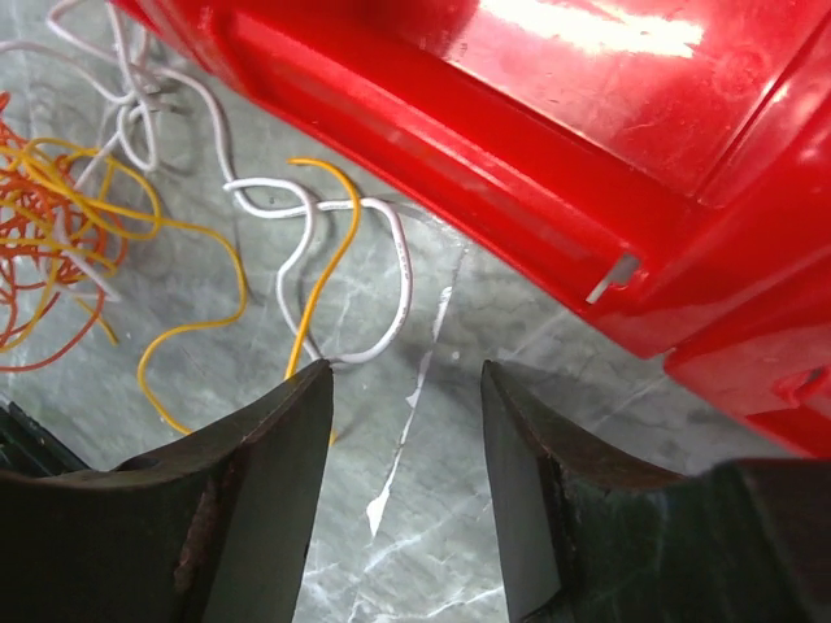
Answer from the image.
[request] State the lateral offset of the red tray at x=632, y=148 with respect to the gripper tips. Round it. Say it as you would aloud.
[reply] right by five centimetres
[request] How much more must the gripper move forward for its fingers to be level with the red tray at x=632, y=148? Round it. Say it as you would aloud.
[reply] two centimetres
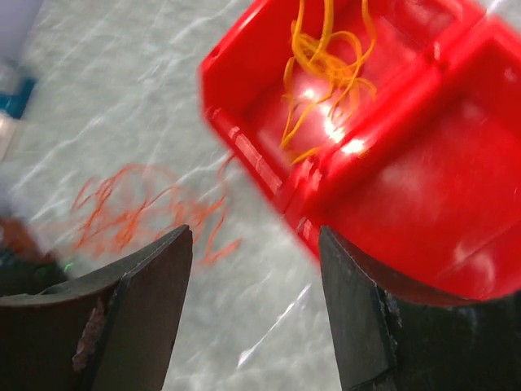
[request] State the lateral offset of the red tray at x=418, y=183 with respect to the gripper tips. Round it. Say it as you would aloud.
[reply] right by twelve centimetres
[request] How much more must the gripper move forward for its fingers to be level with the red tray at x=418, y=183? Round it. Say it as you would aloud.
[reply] nine centimetres
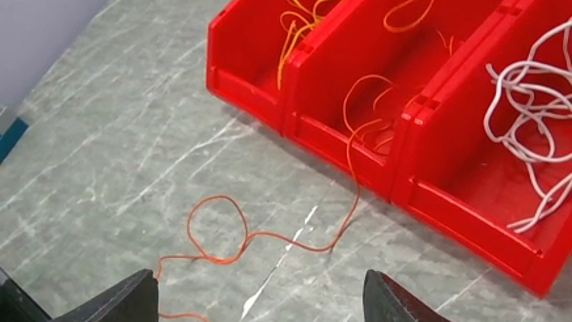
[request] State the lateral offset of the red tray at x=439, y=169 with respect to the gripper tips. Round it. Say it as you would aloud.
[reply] right by twelve centimetres
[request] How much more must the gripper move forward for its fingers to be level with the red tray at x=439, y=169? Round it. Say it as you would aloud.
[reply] eighteen centimetres
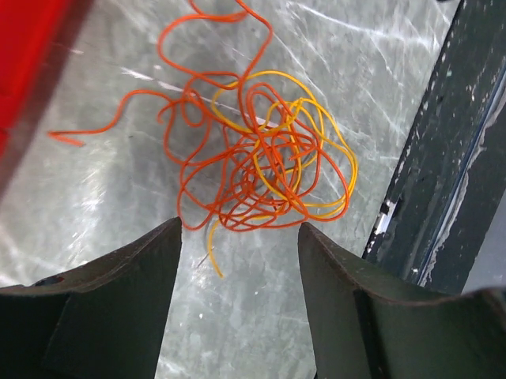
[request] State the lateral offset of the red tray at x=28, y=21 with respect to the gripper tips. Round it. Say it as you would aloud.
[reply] left by nine centimetres
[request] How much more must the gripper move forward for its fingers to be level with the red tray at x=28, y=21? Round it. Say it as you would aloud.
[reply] six centimetres
